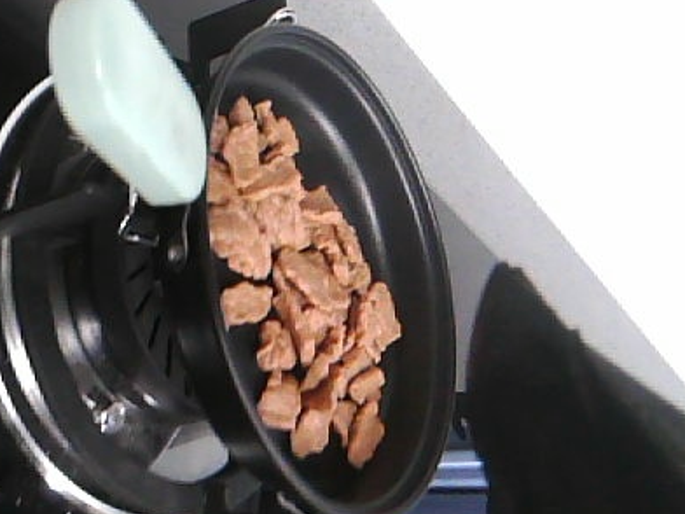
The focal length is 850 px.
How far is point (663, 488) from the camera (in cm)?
7.5
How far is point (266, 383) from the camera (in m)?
0.276
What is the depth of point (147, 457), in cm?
29.7
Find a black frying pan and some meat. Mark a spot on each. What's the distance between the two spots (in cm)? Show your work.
Black frying pan: pixel (355, 154), depth ≈ 35.9 cm
Meat: pixel (278, 352), depth ≈ 27.7 cm
Difference across the image ≈ 7.3 cm
Depth difference = 35.9 - 27.7 = 8.2 cm
Distance = √(difference across the image² + depth difference²) = √(7.3² + 8.2²) = 11.0 cm
